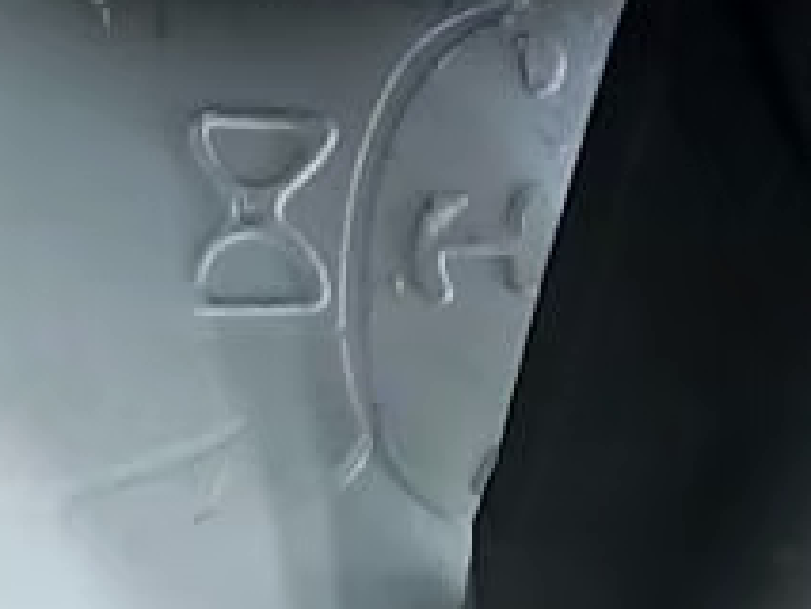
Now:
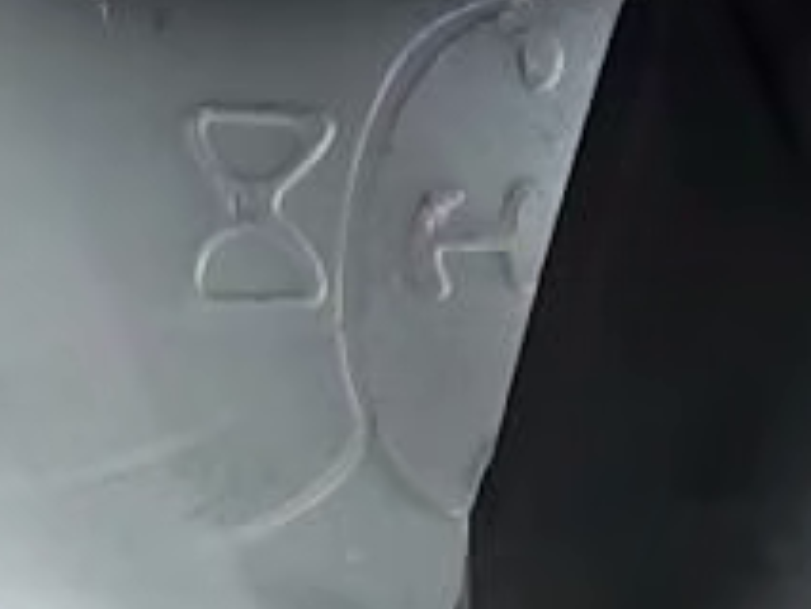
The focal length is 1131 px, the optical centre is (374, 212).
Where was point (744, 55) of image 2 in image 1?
on the gripper
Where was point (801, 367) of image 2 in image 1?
on the gripper
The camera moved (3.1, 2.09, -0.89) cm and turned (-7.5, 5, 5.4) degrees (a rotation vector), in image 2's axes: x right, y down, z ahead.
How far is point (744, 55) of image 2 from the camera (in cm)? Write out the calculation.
Match in image 1: it moves with the camera, so can't triangulate
Depth ≈ 4.8 cm
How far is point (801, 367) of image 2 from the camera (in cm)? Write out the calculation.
Match in image 1: it moves with the camera, so can't triangulate
Depth ≈ 4.7 cm
